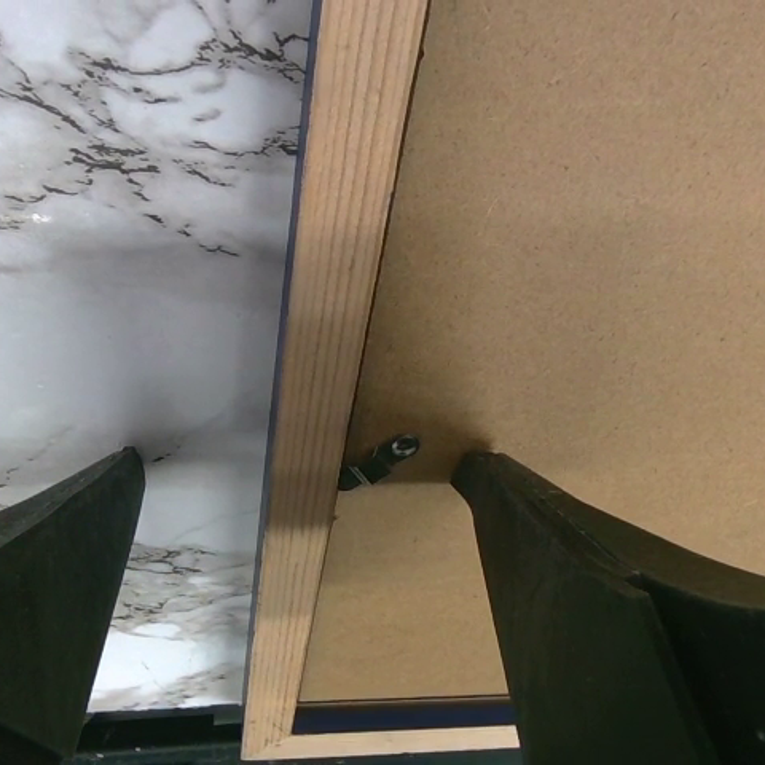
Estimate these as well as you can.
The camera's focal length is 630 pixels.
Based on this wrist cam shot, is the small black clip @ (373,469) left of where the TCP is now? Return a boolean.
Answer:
false
